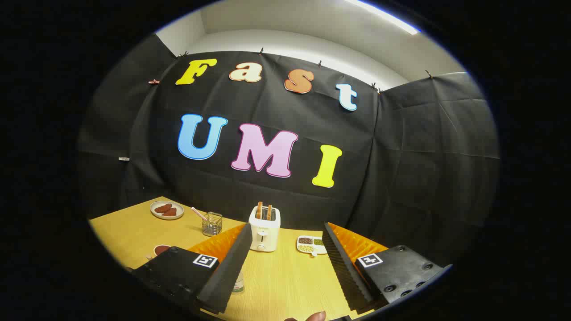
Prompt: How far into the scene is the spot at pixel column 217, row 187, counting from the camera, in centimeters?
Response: 80

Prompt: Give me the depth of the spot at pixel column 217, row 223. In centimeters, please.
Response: 54

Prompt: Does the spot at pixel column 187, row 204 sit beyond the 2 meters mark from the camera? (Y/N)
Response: N

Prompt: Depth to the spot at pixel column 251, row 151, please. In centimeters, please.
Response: 82

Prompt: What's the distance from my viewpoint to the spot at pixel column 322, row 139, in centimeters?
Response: 90

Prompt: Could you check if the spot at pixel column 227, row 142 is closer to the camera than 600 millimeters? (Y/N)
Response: N

